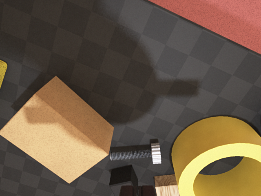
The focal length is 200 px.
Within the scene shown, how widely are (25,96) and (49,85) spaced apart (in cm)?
5.3

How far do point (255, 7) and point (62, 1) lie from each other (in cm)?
91.0

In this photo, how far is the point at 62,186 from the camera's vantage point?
28.1 centimetres

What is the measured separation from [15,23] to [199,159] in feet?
0.721

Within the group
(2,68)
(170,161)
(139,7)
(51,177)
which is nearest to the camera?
(139,7)

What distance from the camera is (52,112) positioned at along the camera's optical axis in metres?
0.172

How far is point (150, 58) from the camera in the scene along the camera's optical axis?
19.7cm

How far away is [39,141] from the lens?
7.32 inches

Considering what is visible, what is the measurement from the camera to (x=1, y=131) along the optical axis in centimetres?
18.3

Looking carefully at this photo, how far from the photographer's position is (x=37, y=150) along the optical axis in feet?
0.625

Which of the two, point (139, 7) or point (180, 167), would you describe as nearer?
point (139, 7)

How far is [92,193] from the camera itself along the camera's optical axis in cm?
28.4

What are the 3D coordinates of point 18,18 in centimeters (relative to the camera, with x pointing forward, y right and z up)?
(18.5, -10.7, 7.6)

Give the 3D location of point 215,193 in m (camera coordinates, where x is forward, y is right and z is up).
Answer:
(0.236, 0.102, -0.115)

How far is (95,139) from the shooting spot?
190 millimetres

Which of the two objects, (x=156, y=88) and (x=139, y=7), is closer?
(x=139, y=7)

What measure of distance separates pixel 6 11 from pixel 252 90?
25.8 cm
